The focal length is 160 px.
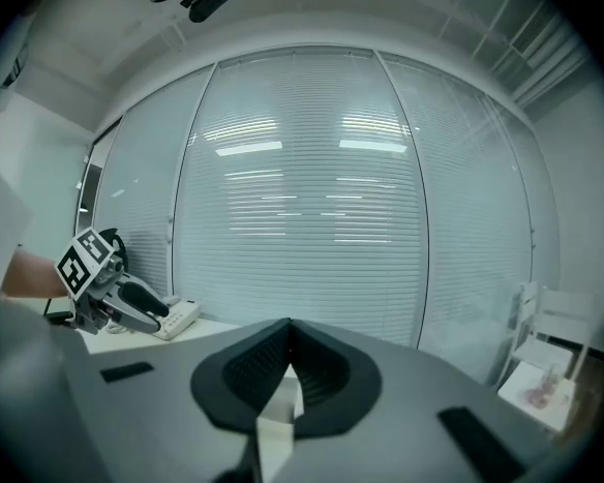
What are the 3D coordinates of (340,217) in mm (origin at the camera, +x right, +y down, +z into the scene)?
(143, -88, 567)

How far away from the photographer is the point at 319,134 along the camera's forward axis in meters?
0.59

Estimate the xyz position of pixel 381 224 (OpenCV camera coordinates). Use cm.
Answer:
(30.0, -6.3, 55.6)

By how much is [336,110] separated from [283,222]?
58.6 cm

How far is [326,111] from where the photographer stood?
1.961 feet

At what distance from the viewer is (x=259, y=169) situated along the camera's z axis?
1.964 ft

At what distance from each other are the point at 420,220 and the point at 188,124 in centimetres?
124.6

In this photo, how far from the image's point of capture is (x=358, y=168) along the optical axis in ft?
1.88

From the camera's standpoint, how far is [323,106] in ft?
1.97

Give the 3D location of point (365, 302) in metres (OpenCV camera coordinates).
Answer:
(0.241, 0.229, 0.544)

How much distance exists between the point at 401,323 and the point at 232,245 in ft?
2.47

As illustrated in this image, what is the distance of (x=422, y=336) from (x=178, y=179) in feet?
4.26

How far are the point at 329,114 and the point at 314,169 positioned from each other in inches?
11.97

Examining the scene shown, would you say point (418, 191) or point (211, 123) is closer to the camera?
point (418, 191)

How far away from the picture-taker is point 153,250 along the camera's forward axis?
0.62 m

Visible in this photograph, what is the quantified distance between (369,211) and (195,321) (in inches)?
31.43

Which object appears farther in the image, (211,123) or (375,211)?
(211,123)

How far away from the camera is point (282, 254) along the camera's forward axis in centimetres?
57.3

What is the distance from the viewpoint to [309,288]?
559 millimetres

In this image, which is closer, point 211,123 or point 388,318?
point 388,318

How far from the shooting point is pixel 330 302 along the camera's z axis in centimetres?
55.1
